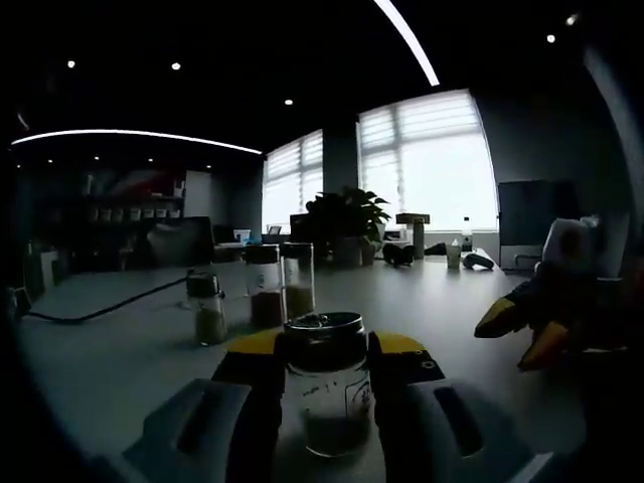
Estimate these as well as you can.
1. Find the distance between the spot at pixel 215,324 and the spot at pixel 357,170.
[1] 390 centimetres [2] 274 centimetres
2
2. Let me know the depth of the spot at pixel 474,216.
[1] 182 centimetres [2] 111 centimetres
1
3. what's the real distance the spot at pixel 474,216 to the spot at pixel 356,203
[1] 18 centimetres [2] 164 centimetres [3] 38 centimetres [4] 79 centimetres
2
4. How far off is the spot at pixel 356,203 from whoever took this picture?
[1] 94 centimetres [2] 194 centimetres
1
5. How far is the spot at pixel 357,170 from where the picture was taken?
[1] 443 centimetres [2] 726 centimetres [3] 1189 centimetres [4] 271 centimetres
4
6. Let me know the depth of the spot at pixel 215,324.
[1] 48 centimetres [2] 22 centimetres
2
